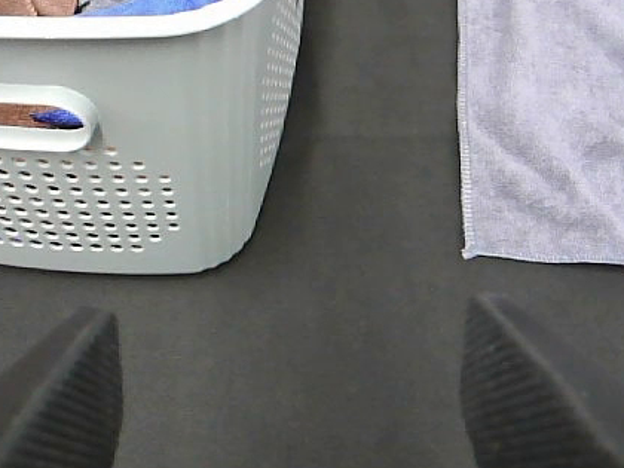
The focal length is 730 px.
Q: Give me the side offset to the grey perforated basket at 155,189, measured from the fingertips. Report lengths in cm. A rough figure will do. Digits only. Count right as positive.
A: -6
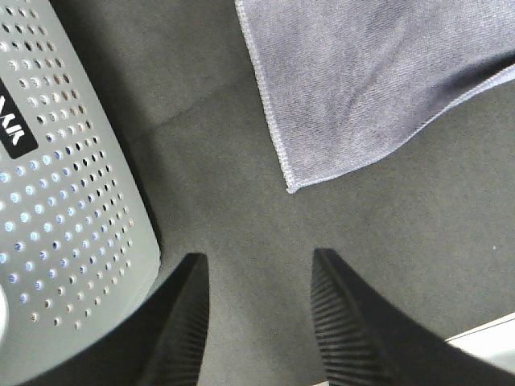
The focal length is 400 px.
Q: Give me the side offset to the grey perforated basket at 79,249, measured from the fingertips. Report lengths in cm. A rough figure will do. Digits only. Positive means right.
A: -10
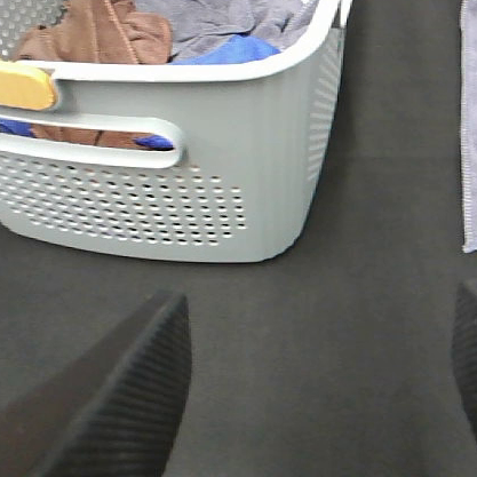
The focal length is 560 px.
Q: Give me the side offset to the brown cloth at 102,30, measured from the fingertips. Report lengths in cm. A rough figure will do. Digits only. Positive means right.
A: -17
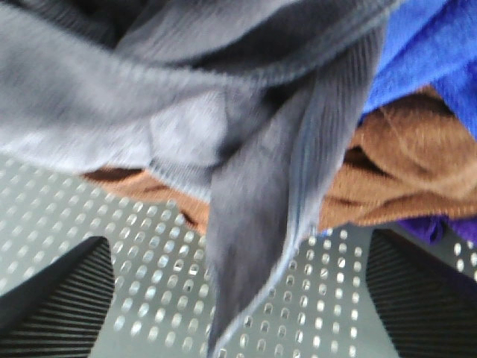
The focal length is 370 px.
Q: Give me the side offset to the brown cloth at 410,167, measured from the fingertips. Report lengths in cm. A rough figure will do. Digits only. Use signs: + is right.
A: +8
